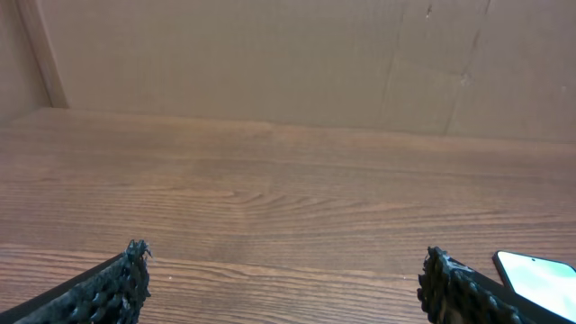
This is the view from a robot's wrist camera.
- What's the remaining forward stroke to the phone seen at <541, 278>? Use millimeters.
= 141
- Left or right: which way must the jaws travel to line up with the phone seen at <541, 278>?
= right
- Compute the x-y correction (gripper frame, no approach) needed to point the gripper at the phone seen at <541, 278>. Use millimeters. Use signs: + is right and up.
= 256, -163
